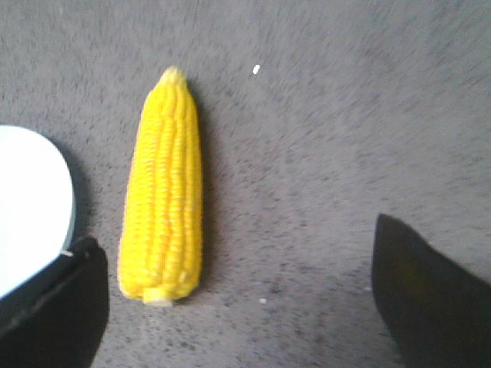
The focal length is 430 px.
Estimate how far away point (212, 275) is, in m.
0.283
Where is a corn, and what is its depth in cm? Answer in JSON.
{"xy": [159, 264], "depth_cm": 24.4}
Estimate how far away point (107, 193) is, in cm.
33.4
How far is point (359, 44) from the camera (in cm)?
36.4
